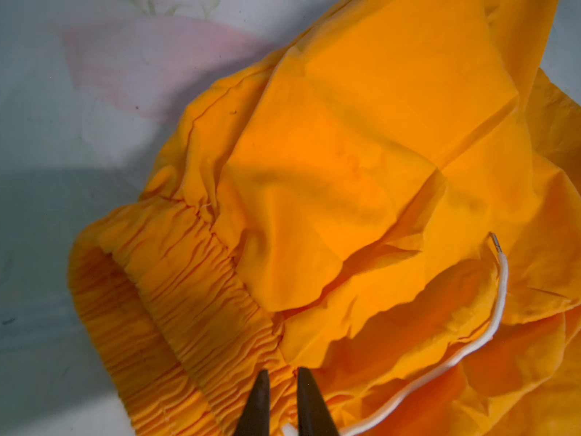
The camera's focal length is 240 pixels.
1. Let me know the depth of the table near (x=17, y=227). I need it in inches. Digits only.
4.0
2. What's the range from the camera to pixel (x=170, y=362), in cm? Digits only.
9.9
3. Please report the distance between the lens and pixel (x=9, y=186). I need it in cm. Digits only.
10.3
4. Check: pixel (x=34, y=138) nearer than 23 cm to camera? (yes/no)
yes
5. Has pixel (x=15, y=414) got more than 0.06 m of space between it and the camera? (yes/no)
yes
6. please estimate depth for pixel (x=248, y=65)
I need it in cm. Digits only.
16.3
